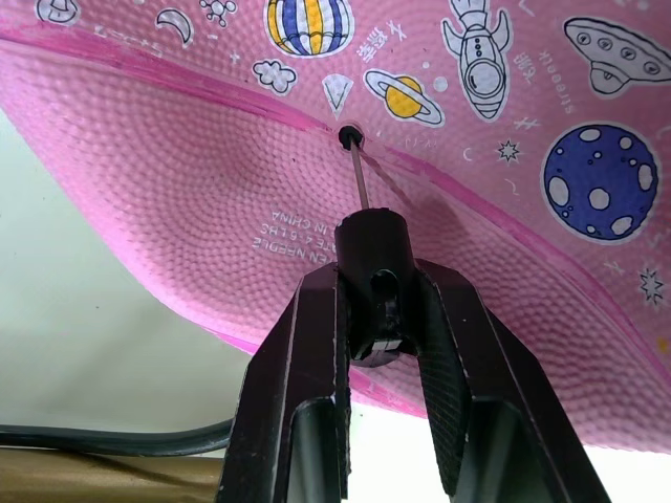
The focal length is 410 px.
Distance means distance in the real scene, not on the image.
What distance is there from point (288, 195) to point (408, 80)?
0.137 feet

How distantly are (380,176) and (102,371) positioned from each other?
149mm

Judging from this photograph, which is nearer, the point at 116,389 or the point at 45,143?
the point at 45,143

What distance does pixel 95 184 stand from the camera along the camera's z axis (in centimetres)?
9.1

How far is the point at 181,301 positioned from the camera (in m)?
0.096

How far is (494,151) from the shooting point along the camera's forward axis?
3.96 inches

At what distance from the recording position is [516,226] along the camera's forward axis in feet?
0.330

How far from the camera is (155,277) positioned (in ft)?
0.314

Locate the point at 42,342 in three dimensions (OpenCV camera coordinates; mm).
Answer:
(-126, 40, 175)

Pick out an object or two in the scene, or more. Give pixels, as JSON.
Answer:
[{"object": "needle", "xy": [359, 173]}]

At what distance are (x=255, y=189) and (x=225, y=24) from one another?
0.041 m

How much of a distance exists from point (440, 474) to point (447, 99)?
3.28 inches

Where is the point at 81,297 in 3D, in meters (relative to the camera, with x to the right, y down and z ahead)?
(-0.108, 0.021, 0.172)

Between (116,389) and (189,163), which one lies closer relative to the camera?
(189,163)

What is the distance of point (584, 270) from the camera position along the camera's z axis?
9.4 centimetres

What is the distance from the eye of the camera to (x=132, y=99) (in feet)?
0.301

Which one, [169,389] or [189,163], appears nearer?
[189,163]

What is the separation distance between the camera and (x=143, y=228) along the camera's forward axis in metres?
0.095
